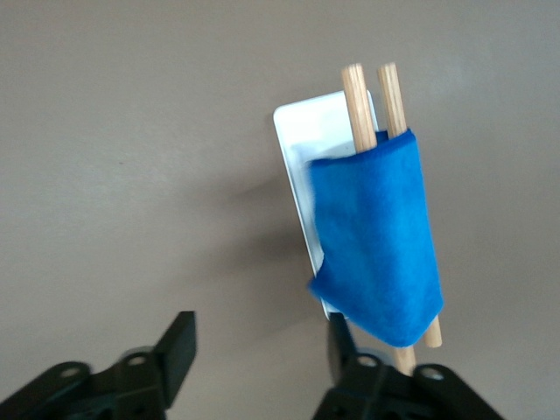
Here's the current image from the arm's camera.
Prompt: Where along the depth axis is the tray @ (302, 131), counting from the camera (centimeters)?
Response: The tray @ (302, 131) sits about 34.9 cm away.

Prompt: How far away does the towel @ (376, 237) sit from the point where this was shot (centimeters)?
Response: Close to 24.4 cm.

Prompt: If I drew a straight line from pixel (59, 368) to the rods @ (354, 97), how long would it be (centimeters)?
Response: They're about 20.9 cm apart.

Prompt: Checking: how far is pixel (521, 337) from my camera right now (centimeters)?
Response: Depth: 42.9 cm.

